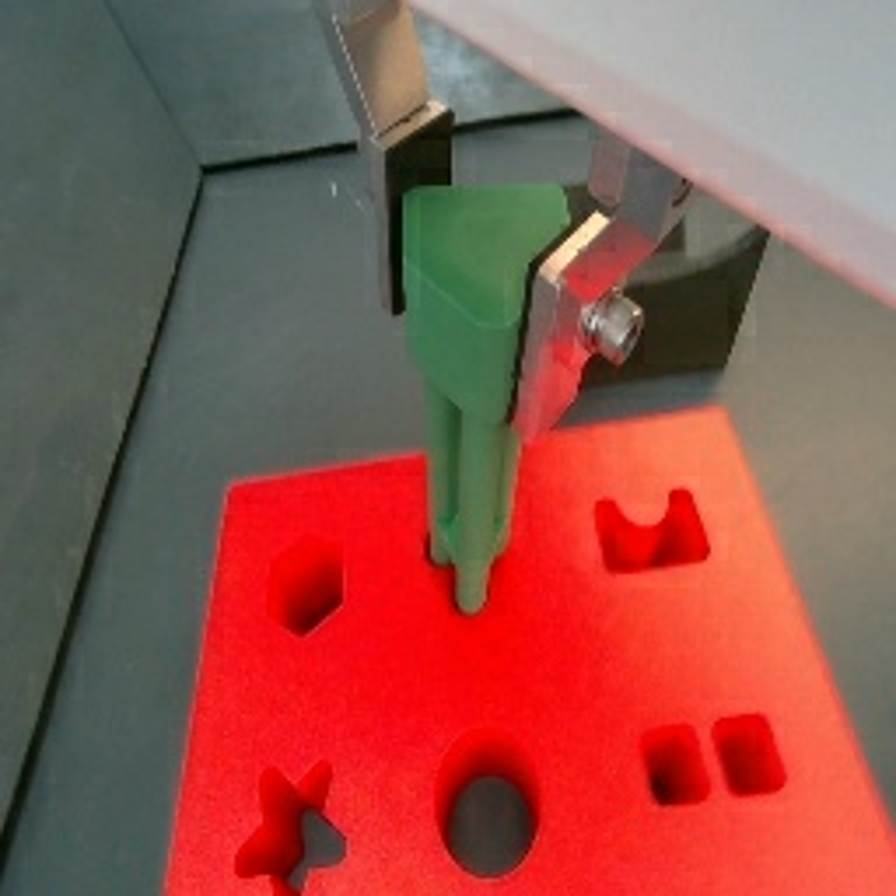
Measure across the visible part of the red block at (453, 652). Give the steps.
Actual size ≈ 23.1 cm
Endpoints: (204, 652), (817, 652)
Apparent size = 817 - 204 = 613 px
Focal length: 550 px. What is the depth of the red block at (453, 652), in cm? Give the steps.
Depth = focal length × actual size / apparent size = 550 × 23.1 / 613 = 20.7 cm
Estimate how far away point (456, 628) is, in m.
0.213
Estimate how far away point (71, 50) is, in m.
0.384
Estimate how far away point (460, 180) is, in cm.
44.0
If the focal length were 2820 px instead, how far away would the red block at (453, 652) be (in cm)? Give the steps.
Depth = focal length × actual size / apparent size = 2820 × 23.1 / 613 = 106.3 cm
